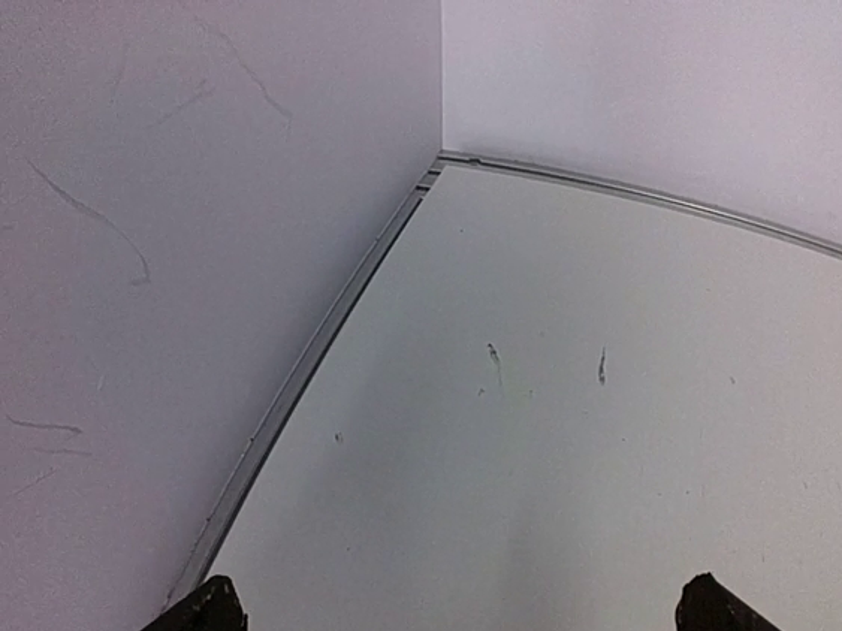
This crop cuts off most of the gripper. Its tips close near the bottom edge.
Straight-line range from the fingertips to the metal strip at (301, 389): 211 millimeters.
